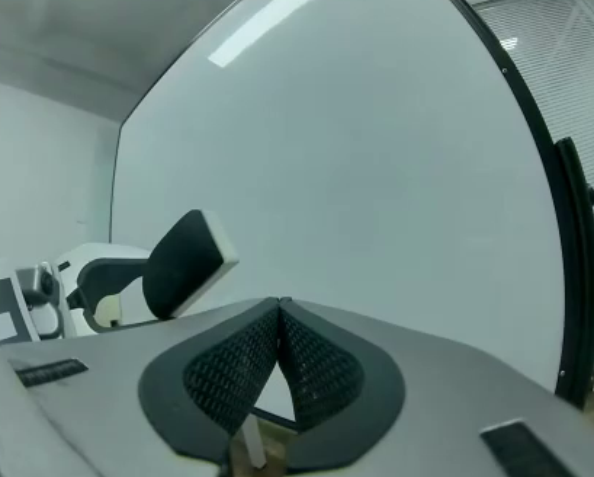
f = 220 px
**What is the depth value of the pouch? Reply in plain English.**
I'd need a view that shows the pouch, and this one doesn't.

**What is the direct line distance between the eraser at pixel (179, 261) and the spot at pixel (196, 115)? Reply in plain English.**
That's roughly 15.1 inches.

